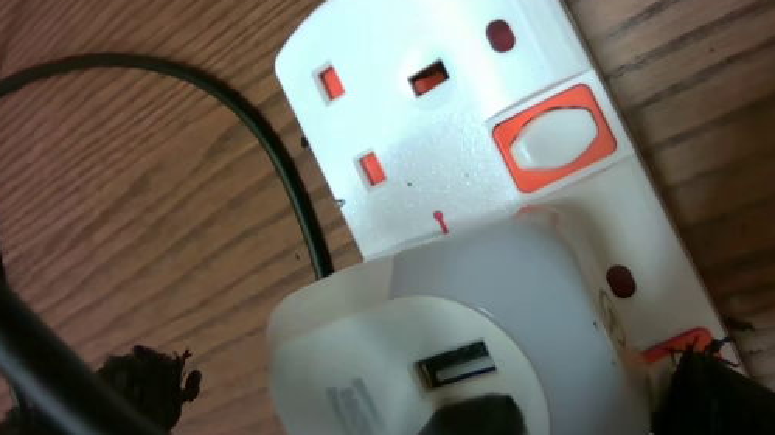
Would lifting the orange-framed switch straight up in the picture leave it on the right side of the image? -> Yes.
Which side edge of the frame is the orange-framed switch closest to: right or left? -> Right.
